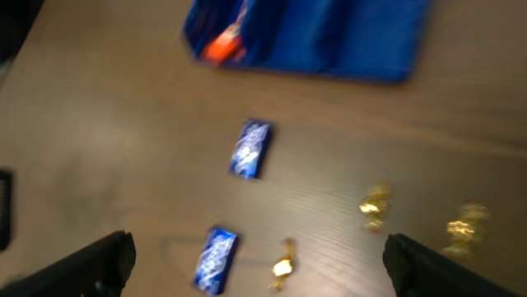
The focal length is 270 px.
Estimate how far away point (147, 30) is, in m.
0.543
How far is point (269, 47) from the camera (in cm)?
40.0
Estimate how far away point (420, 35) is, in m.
0.333
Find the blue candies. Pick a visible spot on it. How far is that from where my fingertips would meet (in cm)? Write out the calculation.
Where the fingertips would meet: pixel (262, 234), depth ≈ 9.9 cm
Blue candies: pixel (213, 259), depth ≈ 33.6 cm
Ahead = object depth − fingertip depth = 33.6 − 9.9 = 23.7 cm
Right of the fingertips ≈ -6.1 cm
Down from the fingertips ≈ 10.5 cm
Distance = √(ahead² + right² + down²) = √(23.7² + (-6.1)² + 10.5²) = 26.6 cm
